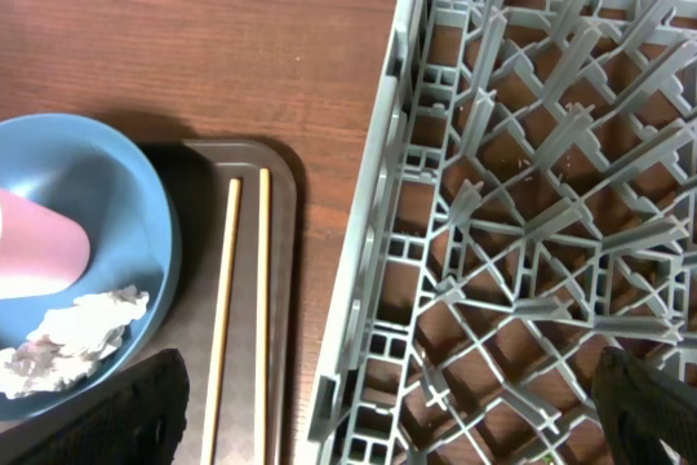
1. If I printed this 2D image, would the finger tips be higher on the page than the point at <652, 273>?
No
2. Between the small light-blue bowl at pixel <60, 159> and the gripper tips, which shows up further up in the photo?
The small light-blue bowl at pixel <60, 159>
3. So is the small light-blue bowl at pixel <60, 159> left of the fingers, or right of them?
Left
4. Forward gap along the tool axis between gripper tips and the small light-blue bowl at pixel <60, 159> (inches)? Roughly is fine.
9 in
